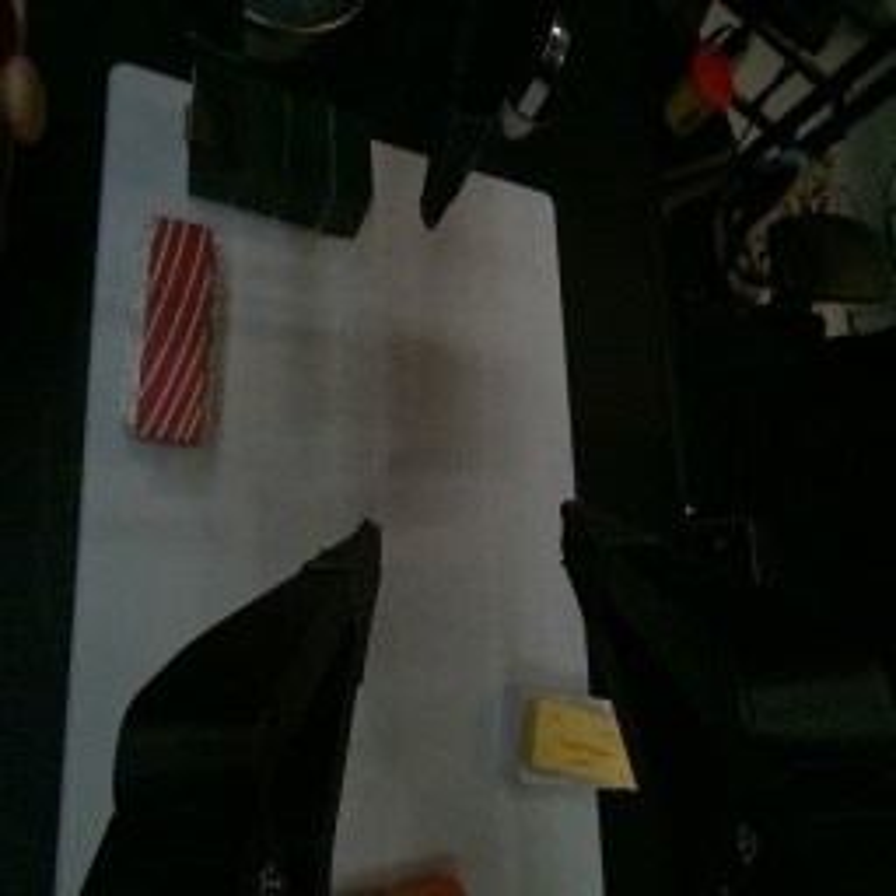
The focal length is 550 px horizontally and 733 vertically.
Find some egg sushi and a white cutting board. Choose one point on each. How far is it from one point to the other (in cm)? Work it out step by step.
Egg sushi: pixel (579, 740), depth ~ 31.5 cm
White cutting board: pixel (386, 421), depth ~ 33.3 cm
Offset in the image plane ~ 17.9 cm
Depth offset = 33.3 - 31.5 = 1.8 cm
Distance = sqrt(offset in the image plane**2 + depth offset**2) = sqrt(17.9**2 + 1.8**2) = 18.0 cm
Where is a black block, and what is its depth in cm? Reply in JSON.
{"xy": [274, 159], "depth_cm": 29.0}
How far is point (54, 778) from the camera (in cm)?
23.7
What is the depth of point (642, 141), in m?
0.484
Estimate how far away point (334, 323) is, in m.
0.328
